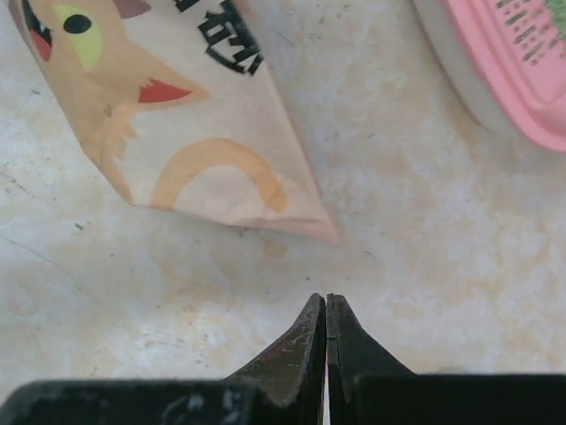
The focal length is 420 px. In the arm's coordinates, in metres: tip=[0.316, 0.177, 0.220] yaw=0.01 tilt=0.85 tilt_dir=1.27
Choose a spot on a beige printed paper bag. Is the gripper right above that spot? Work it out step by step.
Beige printed paper bag: at (156, 73)
Spot straight below the gripper: (251, 254)
Offset right in the image ≈ -0.059 m
Offset up in the image ≈ 0.092 m
Image right, in the arm's axes = (cos(yaw), sin(yaw)) = (cos(0.01), sin(0.01)) = (1.000, 0.010)
Image up, in the arm's axes = (-sin(yaw), cos(yaw)) = (-0.010, 1.000)
Move = offset right × image right + offset up × image up = -0.059 × (1.000, 0.010) + 0.092 × (-0.010, 1.000) = (-0.060, 0.091) m
Goal = tip + move = (0.316, 0.177) + (-0.060, 0.091) = (0.256, 0.268) m
Distance to move = √((-0.060)² + 0.091²) = 0.109 m
Lined up (within 0.02 m)? 0.109 ≥ 0.02, so no
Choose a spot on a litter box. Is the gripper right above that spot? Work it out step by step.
Litter box: at (564, 67)
Spot straight below the gripper: (251, 254)
Offset right in the image ≈ 0.209 m
Offset up in the image ≈ 0.140 m
Image right, in the arm's axes = (cos(yaw), sin(yaw)) = (cos(0.01), sin(0.01)) = (1.000, 0.010)
Image up, in the arm's axes = (-sin(yaw), cos(yaw)) = (-0.010, 1.000)
Move = offset right × image right + offset up × image up = 0.209 × (1.000, 0.010) + 0.140 × (-0.010, 1.000) = (0.208, 0.142) m
Goal = tip + move = (0.316, 0.177) + (0.208, 0.142) = (0.524, 0.319) m
Distance to move = √(0.208² + 0.142²) = 0.252 m
Lined up (within 0.02 m)? 0.252 ≥ 0.02, so no
